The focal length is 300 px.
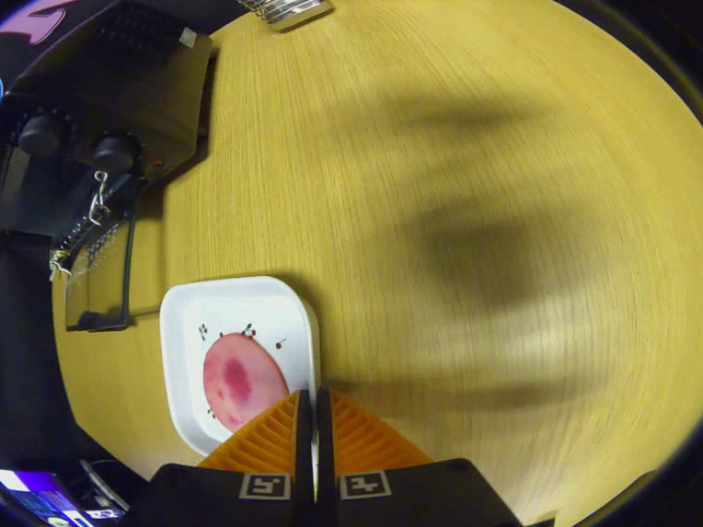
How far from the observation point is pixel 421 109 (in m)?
0.14

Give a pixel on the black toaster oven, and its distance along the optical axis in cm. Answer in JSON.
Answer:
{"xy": [109, 104], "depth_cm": 11.9}

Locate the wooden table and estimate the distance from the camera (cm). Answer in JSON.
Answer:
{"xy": [457, 158], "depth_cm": 13.7}

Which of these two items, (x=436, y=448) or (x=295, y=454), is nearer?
(x=295, y=454)

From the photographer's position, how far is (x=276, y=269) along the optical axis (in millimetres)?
179

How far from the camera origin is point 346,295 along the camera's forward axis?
159 mm

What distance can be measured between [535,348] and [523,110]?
0.14 meters

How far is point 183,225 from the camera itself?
225 millimetres

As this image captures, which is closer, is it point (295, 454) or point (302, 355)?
point (295, 454)

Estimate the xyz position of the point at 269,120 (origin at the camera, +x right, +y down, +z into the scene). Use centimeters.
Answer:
(-5.8, -12.3, 19.0)

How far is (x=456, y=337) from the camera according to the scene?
0.13m

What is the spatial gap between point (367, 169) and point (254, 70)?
0.18 metres

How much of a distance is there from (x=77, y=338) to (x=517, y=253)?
26.45 inches

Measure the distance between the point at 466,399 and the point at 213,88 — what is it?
36.7cm

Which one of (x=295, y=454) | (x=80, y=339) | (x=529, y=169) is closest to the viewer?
(x=295, y=454)

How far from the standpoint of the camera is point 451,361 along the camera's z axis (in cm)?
13.4

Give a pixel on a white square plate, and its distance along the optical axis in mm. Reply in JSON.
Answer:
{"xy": [236, 315], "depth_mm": 175}

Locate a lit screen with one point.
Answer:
(49, 491)

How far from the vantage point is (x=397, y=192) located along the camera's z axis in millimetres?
150

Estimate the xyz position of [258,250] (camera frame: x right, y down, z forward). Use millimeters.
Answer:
(-60, -10, 186)

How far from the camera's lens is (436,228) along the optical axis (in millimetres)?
141
